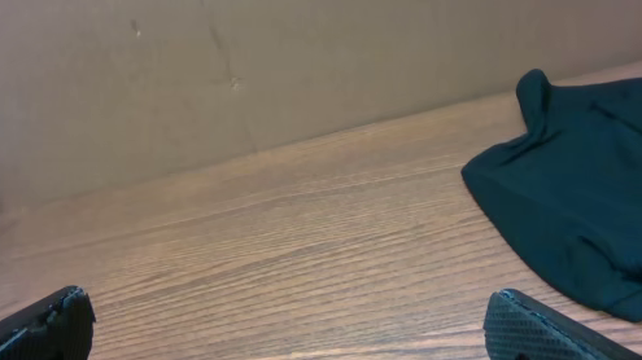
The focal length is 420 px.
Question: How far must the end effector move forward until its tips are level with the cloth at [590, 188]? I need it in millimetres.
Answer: 244 millimetres

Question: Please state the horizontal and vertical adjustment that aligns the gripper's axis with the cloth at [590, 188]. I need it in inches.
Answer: right: 10.2 inches / down: 4.0 inches

